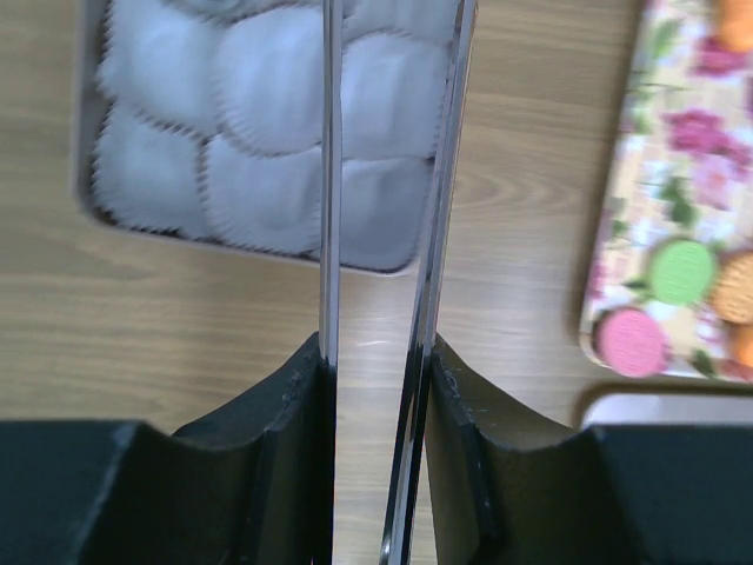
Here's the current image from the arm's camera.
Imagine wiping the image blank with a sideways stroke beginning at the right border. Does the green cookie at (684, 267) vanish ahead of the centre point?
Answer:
yes
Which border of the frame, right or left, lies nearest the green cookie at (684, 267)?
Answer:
right
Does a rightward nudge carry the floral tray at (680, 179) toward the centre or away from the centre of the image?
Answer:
away from the centre
